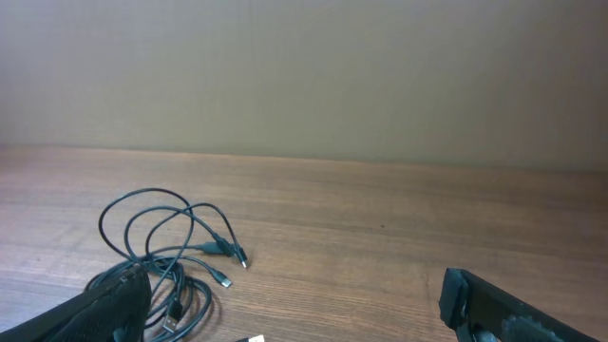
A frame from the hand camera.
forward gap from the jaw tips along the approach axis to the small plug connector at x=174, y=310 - 0.135 meters
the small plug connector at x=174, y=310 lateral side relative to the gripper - left
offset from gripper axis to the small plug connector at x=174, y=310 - left 0.120 meters and down 0.169 meters
